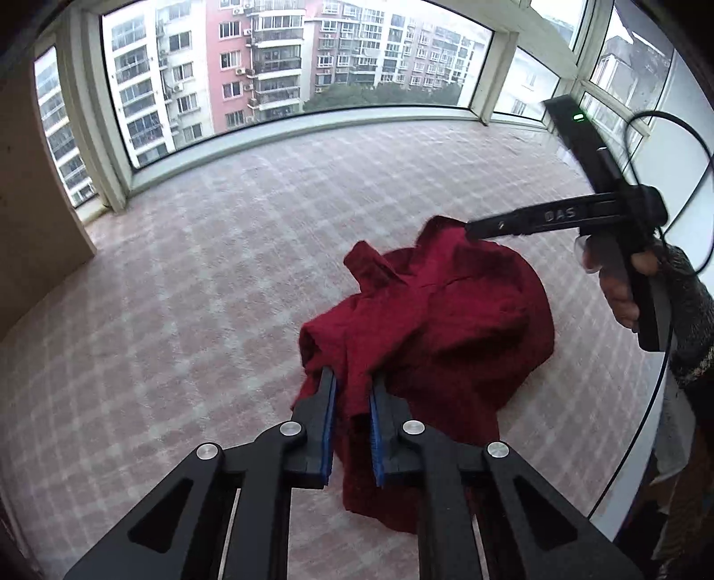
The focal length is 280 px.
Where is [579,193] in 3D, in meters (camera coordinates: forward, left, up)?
(0.504, -0.593, 0.285)

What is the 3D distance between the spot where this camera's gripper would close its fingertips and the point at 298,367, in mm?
91

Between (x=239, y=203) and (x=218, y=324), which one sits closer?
(x=218, y=324)

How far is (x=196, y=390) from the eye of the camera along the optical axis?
18.6cm

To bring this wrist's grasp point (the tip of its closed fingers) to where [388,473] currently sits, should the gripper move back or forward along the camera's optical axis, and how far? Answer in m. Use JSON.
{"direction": "back", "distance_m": 0.066}

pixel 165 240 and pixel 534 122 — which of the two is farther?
pixel 534 122

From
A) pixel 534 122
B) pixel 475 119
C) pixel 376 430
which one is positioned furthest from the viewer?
pixel 534 122

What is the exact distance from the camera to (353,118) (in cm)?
44.5

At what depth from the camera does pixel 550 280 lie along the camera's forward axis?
299mm

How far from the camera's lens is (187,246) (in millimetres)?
260

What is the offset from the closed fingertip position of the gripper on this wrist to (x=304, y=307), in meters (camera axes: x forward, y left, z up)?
(0.108, 0.043, 0.030)

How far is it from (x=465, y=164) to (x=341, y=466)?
1.642 feet

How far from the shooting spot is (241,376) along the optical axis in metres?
0.20

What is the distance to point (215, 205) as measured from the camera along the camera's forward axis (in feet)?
0.98

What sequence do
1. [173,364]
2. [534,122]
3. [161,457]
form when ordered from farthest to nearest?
[534,122]
[173,364]
[161,457]

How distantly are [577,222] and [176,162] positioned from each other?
50.3 cm

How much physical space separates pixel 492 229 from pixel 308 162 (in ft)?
0.92

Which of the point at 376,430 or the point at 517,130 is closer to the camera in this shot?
the point at 376,430

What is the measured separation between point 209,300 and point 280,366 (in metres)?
0.09

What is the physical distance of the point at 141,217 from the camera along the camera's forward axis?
0.915 feet

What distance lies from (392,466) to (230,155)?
0.46 meters

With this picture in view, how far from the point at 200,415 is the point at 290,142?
0.42 meters

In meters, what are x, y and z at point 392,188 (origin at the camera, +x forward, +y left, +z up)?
(0.350, -0.052, 0.154)

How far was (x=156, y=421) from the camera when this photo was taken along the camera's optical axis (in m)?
0.16

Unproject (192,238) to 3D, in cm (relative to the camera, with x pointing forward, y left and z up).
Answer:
(26.6, 18.3, 7.1)

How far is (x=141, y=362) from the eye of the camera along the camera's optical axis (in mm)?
187

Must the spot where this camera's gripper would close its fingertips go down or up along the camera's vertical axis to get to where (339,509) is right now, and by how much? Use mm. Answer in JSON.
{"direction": "down", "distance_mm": 112}
